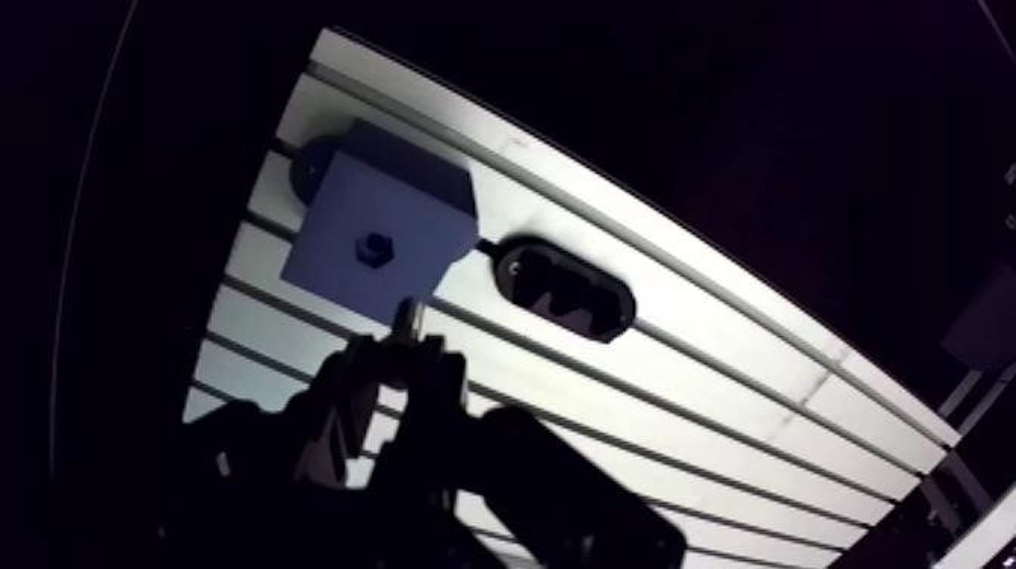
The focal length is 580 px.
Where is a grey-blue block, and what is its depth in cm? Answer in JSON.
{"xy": [389, 230], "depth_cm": 27.2}
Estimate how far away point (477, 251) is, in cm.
35.9
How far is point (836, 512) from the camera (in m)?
0.576
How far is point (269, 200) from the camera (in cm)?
32.8
